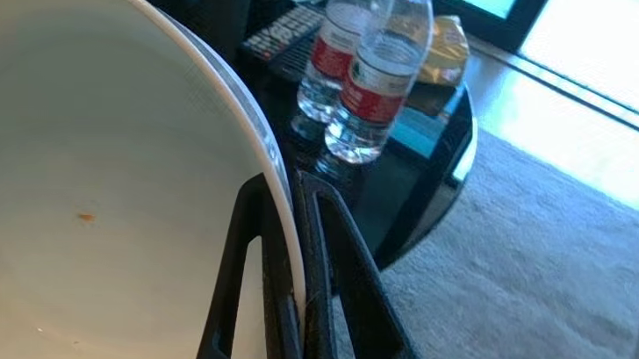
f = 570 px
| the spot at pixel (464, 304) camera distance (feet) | 3.7 |
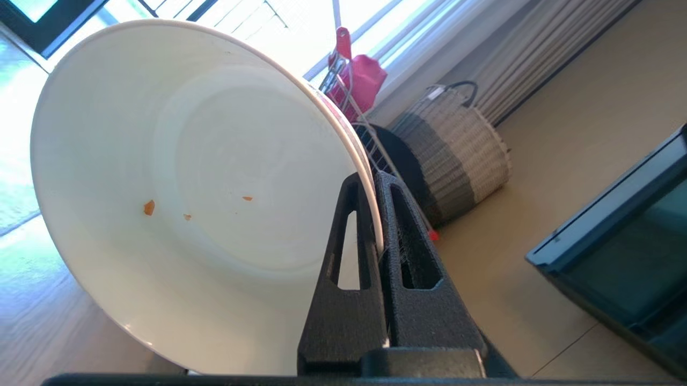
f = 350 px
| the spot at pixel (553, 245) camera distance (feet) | 2.2 |
